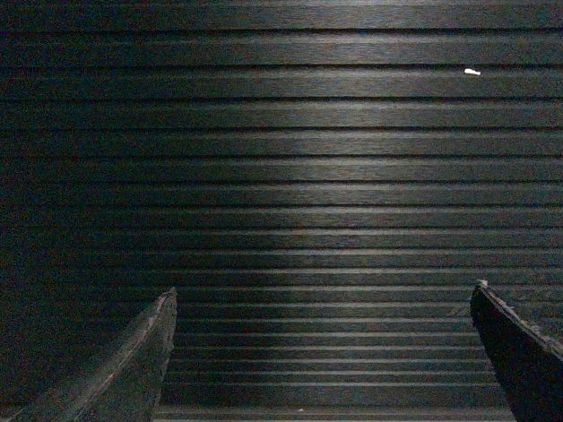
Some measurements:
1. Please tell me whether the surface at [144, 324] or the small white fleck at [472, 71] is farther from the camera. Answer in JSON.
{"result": "small white fleck at [472, 71]"}
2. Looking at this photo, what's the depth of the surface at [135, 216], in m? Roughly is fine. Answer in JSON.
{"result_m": 0.31}
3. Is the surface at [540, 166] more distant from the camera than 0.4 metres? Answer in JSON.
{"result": false}
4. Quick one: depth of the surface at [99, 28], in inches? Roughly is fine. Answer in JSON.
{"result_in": 10}
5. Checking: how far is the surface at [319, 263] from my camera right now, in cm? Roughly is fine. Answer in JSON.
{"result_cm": 35}
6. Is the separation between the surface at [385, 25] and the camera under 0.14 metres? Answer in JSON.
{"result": false}
